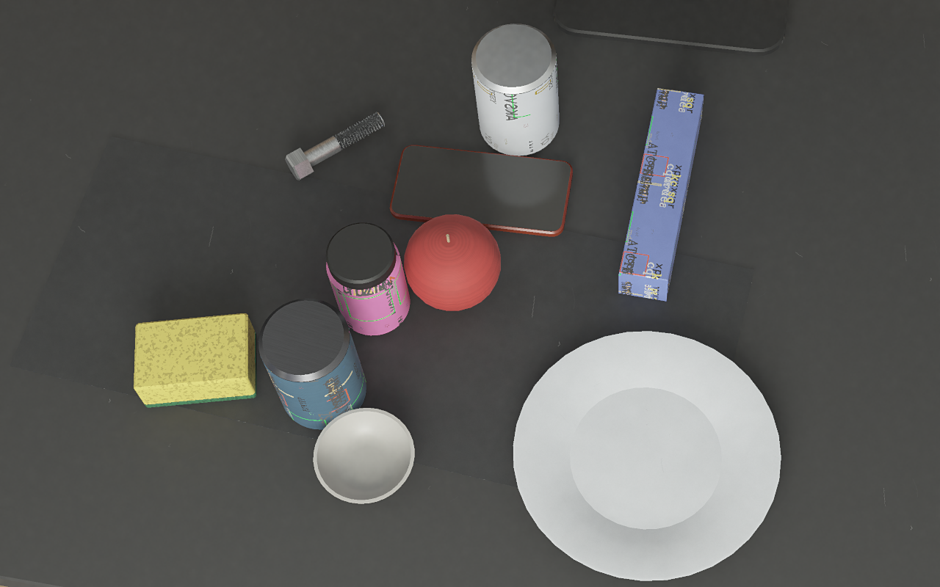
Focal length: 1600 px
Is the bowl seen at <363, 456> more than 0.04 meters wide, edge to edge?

yes

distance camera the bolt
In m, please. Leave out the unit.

1.46

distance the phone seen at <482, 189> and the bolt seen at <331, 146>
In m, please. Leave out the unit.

0.15

